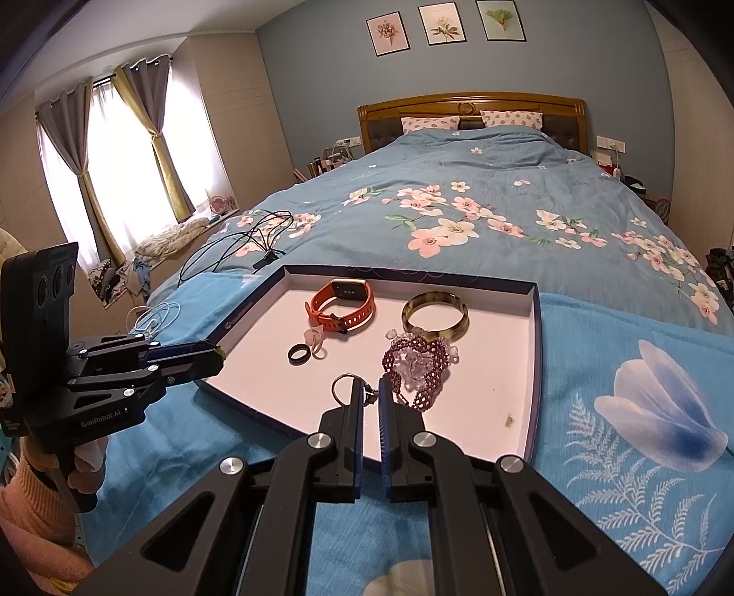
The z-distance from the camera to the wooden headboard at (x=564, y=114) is 117.7 cm.
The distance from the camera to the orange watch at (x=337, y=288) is 30.5 cm.
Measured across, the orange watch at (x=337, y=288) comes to 7.0 cm.
